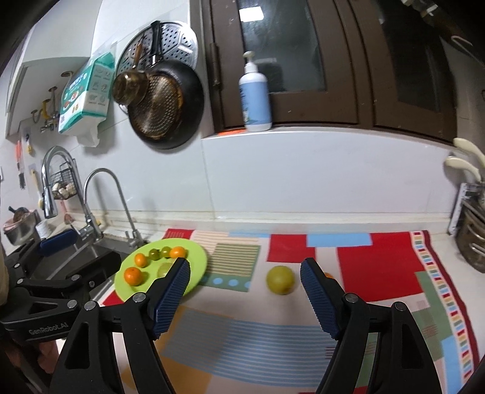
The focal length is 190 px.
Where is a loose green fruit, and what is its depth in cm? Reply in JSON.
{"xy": [280, 279], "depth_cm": 28.0}
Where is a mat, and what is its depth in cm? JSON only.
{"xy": [379, 267], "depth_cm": 29.4}
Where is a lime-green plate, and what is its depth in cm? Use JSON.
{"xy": [199, 258], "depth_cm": 38.2}
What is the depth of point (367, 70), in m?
0.287
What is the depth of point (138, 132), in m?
0.387
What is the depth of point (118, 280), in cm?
31.5
